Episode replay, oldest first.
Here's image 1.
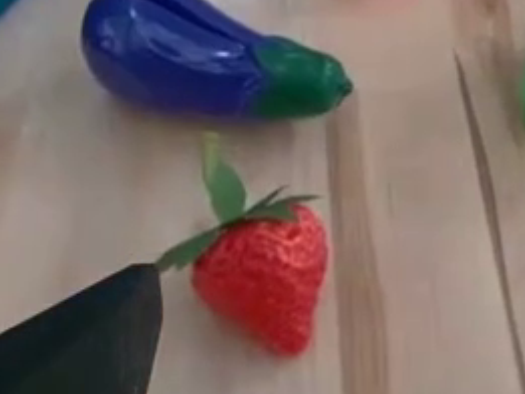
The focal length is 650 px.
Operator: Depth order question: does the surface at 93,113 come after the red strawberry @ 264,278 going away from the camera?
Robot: yes
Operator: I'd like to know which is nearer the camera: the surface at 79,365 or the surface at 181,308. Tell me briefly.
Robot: Going with the surface at 79,365.
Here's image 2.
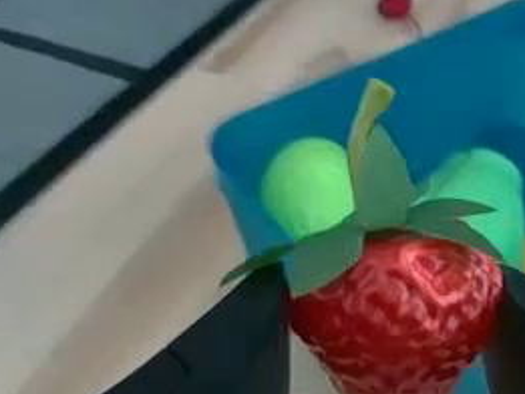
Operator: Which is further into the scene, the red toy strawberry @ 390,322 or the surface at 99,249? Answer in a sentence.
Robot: The surface at 99,249 lies farther out.
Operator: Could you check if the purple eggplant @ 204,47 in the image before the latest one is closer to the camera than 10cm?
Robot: no
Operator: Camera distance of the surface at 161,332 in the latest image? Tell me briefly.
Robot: Roughly 26.0cm from the viewpoint.
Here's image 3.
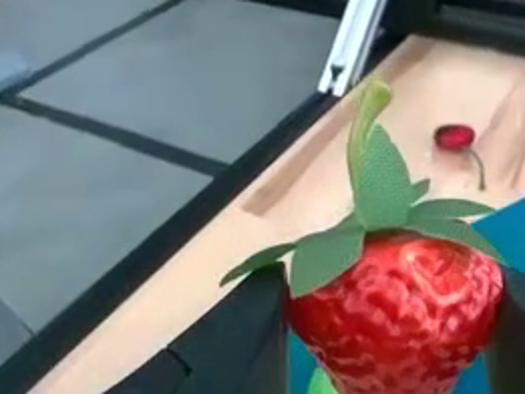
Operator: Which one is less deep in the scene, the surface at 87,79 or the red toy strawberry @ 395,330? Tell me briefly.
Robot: The red toy strawberry @ 395,330, by the look of it.
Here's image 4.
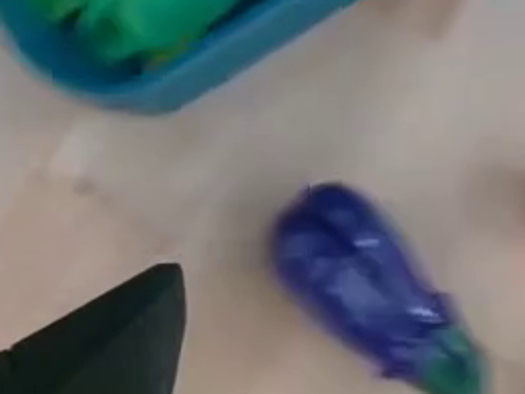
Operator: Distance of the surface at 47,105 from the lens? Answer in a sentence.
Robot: It's roughly 19.6cm from the lens.
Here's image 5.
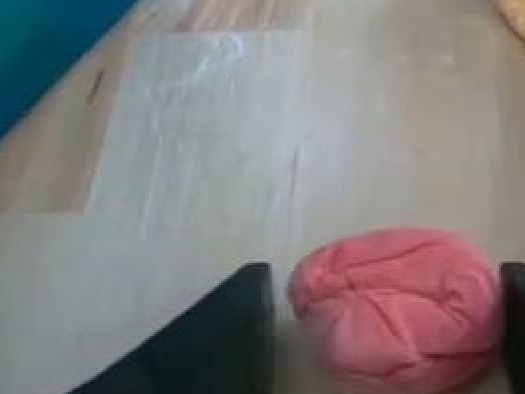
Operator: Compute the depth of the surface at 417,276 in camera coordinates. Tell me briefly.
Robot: Close to 9.3cm.
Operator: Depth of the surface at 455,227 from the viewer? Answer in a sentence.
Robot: The depth is 11.7cm.
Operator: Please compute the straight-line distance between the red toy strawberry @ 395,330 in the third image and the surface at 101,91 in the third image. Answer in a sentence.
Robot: I'd say 219.0cm.
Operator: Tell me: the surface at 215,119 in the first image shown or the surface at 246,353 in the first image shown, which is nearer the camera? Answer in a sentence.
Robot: The surface at 246,353 in the first image shown is in front.
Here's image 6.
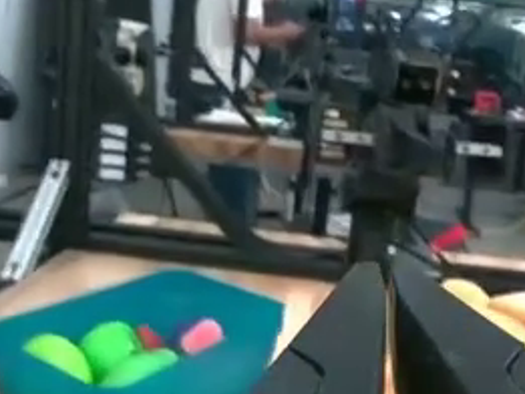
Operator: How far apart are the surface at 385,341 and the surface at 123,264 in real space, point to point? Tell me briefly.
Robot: Looks like 71.4cm.
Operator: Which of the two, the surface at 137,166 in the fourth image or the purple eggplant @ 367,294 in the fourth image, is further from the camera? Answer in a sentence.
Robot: That would be the surface at 137,166 in the fourth image.
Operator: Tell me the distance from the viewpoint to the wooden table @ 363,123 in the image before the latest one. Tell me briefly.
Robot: About 13.3cm from the camera.
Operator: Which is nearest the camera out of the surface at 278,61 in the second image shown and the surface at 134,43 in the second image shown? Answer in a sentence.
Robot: The surface at 278,61 in the second image shown is in front.
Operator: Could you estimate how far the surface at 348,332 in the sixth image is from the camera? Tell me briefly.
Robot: Depth: 7.8cm.
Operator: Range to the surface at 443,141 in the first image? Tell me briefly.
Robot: Maybe 18.9cm.
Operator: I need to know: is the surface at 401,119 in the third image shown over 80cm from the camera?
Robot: no
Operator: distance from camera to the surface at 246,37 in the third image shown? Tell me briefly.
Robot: Estimated at 242.6cm.
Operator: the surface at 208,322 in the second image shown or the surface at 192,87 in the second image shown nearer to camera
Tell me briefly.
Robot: the surface at 208,322 in the second image shown
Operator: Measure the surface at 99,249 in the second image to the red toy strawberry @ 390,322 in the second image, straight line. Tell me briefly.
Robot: Straight line: 22.0cm.
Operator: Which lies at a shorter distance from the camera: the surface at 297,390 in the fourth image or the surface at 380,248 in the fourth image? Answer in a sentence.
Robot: The surface at 380,248 in the fourth image is closer.
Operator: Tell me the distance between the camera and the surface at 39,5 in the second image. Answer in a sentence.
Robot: I'd say 218.5cm.
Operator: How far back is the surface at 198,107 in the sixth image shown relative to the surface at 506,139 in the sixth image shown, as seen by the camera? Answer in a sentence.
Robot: The surface at 198,107 in the sixth image shown is 198.4cm farther back.
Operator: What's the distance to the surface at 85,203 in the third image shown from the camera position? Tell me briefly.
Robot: Looks like 172.0cm.
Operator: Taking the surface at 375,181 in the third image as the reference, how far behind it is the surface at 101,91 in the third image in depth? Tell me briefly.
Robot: 208.0cm farther.
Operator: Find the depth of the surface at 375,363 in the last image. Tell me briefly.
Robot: Maybe 7.0cm.
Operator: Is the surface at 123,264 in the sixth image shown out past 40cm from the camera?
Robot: yes
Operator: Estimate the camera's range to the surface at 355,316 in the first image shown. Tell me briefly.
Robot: Roughly 16.5cm from the viewpoint.
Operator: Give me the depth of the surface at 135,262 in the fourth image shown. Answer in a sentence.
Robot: That's 19.3cm.
